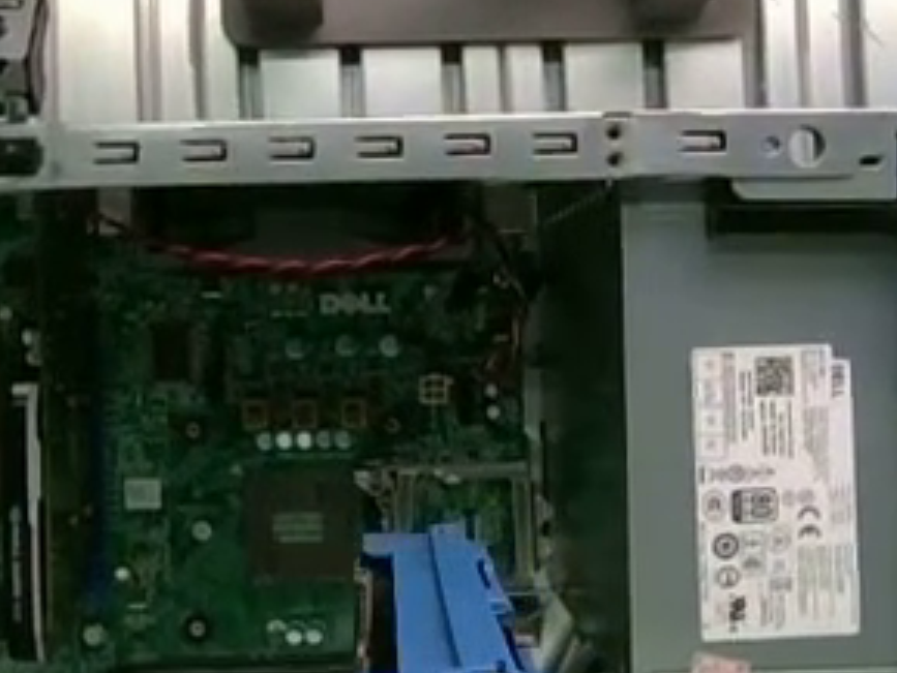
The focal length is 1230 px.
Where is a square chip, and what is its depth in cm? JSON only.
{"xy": [299, 507], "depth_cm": 45.8}
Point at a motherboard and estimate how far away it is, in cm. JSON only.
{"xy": [147, 438], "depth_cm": 45.9}
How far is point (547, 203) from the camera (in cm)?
43.7
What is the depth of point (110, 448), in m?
0.458
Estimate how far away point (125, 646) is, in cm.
45.8
